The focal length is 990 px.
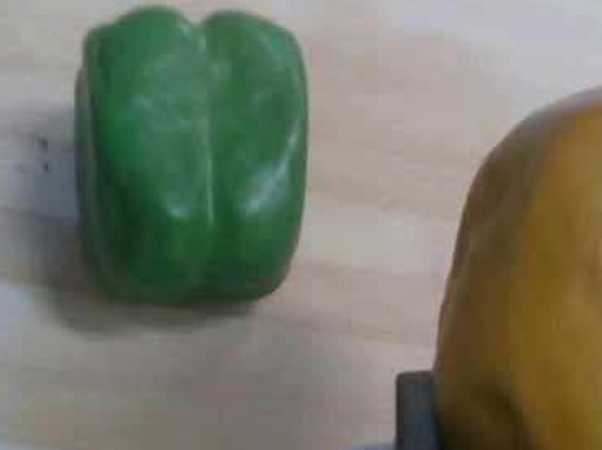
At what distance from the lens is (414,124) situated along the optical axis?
0.349 m

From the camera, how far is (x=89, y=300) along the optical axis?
30.5 cm

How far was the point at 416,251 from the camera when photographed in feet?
1.081

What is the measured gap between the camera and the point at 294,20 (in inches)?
14.10

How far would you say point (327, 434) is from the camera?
11.79 inches

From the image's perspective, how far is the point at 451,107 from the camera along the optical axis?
1.163ft

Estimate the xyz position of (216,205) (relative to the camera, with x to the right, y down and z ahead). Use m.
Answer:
(-0.022, -0.005, 0.261)

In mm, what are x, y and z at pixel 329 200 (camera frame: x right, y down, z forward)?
(9, -8, 332)

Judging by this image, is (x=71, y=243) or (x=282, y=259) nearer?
(x=282, y=259)

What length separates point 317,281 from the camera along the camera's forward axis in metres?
0.319

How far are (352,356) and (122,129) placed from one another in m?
0.104

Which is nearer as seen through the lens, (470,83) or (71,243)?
(71,243)

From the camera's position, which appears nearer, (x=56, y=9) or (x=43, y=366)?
(x=43, y=366)

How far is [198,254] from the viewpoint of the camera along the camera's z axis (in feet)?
0.868

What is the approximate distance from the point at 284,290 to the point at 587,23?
0.543 ft

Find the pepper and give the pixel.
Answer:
(192,157)

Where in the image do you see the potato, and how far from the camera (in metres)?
(596, 309), 0.139 metres

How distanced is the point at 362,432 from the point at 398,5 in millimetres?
160

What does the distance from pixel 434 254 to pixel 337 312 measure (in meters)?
0.040
